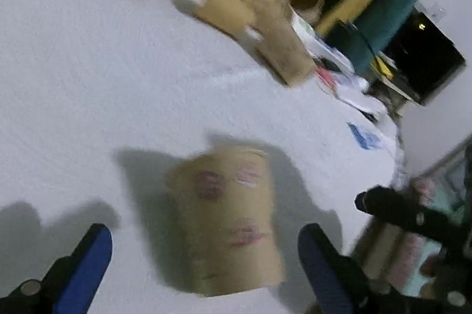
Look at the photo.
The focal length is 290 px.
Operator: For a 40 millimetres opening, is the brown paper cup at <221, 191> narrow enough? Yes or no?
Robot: No
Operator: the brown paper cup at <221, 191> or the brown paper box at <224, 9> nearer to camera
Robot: brown paper cup
